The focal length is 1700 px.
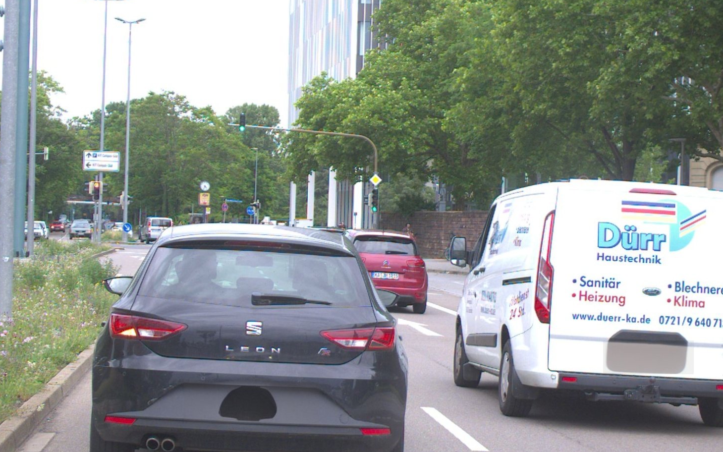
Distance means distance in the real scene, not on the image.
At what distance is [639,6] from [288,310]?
39739 millimetres

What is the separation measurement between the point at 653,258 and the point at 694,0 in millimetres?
34545

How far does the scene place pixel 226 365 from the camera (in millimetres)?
8317

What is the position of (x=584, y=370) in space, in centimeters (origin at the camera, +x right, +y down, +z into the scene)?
(169, 109, 1286)

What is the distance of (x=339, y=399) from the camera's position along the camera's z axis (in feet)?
27.4

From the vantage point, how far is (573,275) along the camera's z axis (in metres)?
13.0

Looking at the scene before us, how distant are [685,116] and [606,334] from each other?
46364 millimetres

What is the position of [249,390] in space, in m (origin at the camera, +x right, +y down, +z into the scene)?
(-0.54, 0.80, 8.25)

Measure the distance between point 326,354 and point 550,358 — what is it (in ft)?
16.2

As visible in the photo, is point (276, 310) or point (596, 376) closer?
point (276, 310)

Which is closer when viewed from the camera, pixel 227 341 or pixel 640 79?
pixel 227 341

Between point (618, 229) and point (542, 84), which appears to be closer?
point (618, 229)

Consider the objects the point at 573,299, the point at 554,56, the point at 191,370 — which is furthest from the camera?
the point at 554,56

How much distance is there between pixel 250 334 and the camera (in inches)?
330

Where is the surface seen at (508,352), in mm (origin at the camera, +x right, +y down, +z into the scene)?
(1276, 1089, 14775)

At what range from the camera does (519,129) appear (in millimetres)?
64104

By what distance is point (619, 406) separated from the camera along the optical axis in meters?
12.8

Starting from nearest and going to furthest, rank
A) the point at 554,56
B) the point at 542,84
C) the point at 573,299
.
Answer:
the point at 573,299 → the point at 554,56 → the point at 542,84

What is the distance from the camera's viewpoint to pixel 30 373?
13584mm

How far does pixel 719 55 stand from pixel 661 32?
5.59 meters

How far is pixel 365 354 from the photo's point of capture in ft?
27.8

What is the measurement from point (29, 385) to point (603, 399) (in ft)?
14.8

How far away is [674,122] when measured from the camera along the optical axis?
5934 centimetres
